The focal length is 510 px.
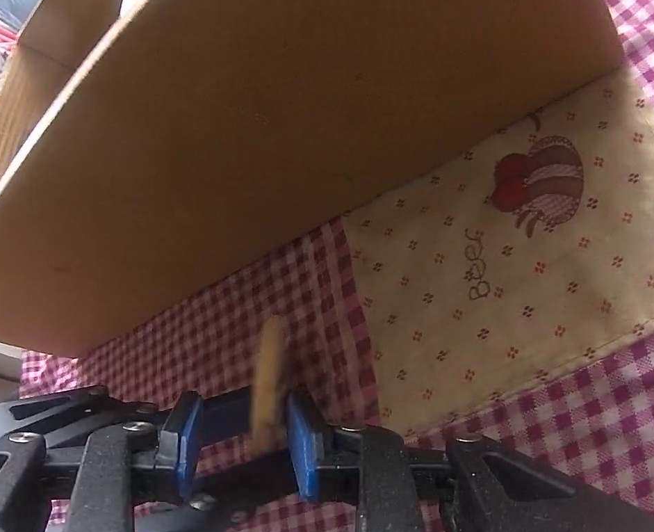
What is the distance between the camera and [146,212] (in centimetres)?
18.6

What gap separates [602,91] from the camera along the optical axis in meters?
0.149

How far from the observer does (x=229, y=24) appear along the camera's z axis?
0.119 m

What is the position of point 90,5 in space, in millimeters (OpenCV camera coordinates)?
(-189, -221, 362)

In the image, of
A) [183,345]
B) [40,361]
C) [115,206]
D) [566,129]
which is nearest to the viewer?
[566,129]

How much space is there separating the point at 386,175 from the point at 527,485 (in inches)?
5.09

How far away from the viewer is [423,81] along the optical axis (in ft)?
0.476

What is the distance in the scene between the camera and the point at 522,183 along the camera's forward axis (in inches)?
6.36

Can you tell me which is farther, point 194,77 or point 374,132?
point 374,132

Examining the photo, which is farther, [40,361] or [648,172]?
[40,361]

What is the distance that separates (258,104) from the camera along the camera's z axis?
0.146 m

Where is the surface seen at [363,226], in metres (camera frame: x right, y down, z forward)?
(0.014, -0.015, 0.200)

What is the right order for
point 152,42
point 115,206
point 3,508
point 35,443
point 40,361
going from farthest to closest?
point 40,361 → point 115,206 → point 152,42 → point 35,443 → point 3,508

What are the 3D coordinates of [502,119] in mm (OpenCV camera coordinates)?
(61, -49, 164)

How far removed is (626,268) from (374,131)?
8.9cm

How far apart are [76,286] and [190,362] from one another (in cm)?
6.8

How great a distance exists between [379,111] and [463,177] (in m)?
0.042

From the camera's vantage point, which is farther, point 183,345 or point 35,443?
point 183,345

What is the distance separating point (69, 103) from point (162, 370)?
0.543 feet

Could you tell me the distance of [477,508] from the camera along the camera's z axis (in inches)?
2.70

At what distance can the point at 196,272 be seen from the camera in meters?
0.235

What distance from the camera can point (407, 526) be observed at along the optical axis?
6.4cm

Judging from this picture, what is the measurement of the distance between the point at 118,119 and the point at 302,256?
0.331 ft
